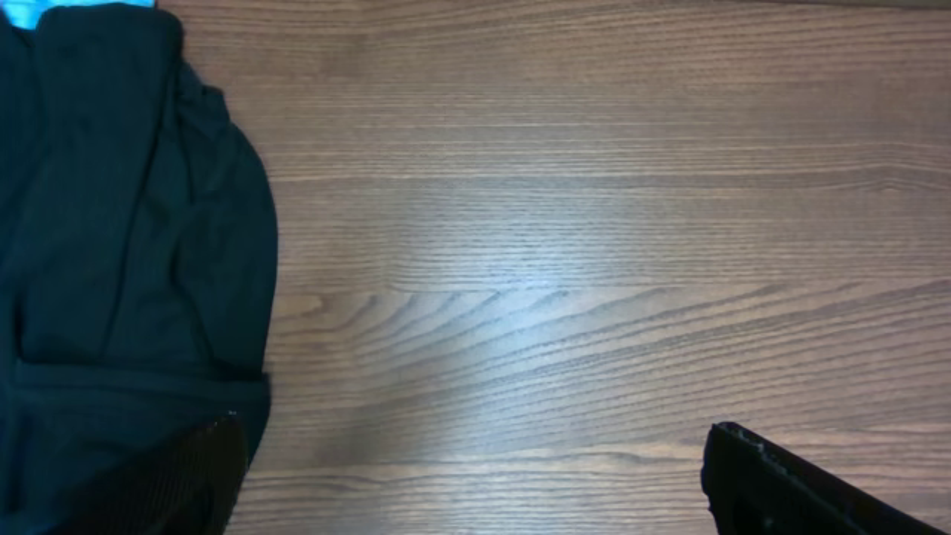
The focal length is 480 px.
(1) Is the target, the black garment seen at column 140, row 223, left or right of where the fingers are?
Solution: left
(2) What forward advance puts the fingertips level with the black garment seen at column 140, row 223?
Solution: about 227 millimeters
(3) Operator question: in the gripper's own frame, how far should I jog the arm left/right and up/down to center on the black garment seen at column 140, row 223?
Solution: 223 millimeters to the left and 41 millimeters down
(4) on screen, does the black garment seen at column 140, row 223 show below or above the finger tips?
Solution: above
